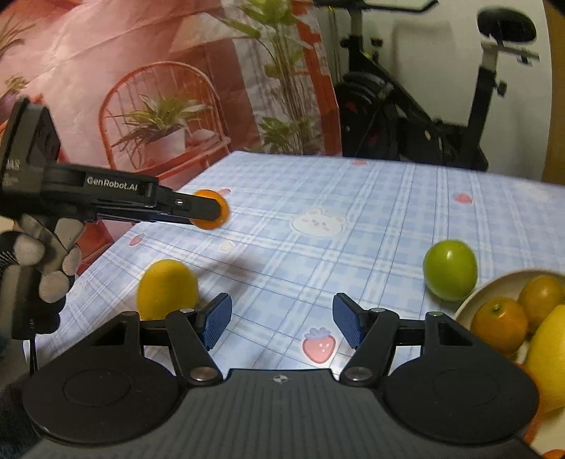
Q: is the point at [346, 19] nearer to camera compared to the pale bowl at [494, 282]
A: Nope.
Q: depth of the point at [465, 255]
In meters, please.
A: Roughly 0.155 m from the viewpoint.
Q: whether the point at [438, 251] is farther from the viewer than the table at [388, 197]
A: Nope.
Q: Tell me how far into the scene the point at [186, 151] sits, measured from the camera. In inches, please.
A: I'd estimate 32.2 in.
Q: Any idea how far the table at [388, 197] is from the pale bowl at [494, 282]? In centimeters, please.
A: About 18.0 cm apart.
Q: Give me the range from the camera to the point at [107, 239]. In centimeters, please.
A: Roughly 75.9 cm from the viewpoint.
